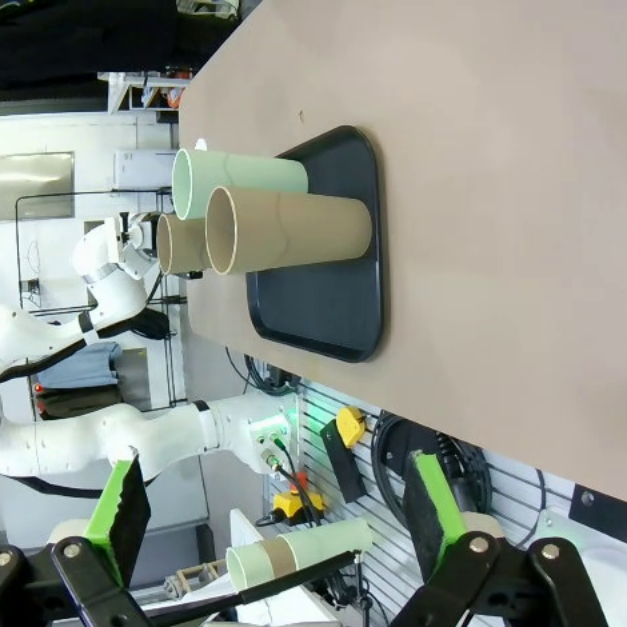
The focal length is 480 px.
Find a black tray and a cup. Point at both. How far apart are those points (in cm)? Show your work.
Black tray: at (323, 307), depth ≈ 60.2 cm
Cup: at (199, 172), depth ≈ 52.2 cm
Difference across the image ≈ 21.0 cm
Depth difference = 60.2 - 52.2 = 8.0 cm
Straight-line distance = sqrt(difference across the image^2 + depth difference^2) = sqrt(21.0^2 + 8.0^2) = 22.5 cm
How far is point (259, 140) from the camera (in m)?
0.715
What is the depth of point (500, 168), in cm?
33.5
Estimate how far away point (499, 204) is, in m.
0.343
